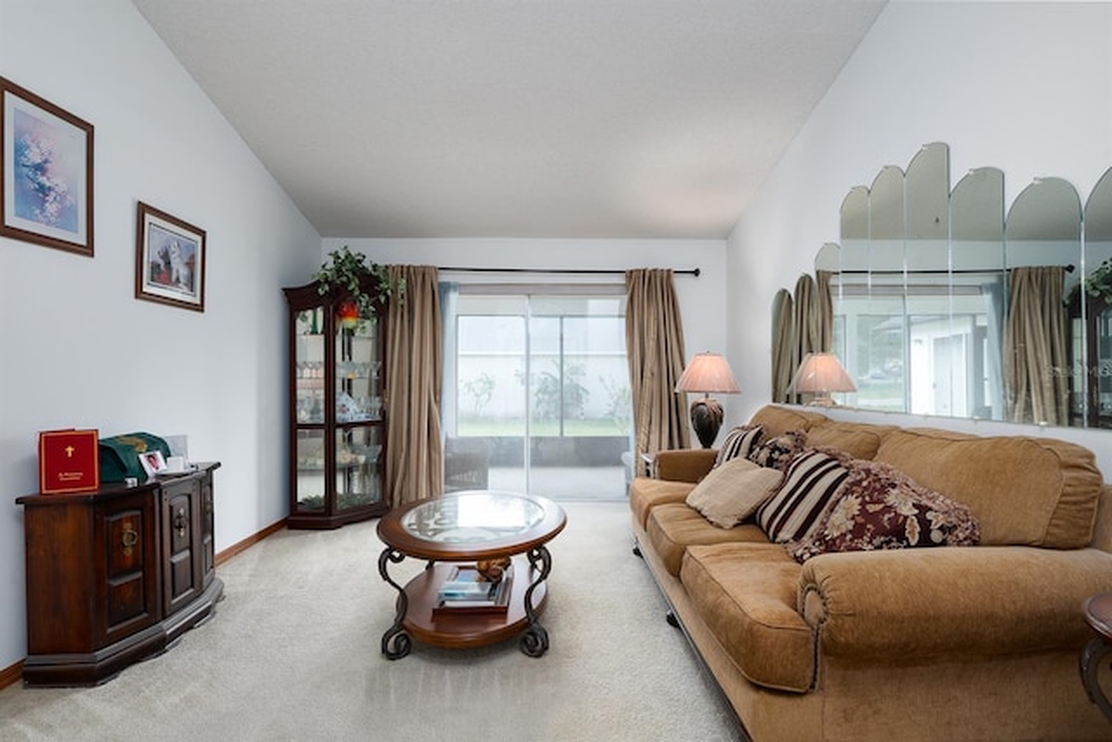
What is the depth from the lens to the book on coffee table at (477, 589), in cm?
220.8
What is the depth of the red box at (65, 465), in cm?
196.8
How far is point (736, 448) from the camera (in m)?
2.828
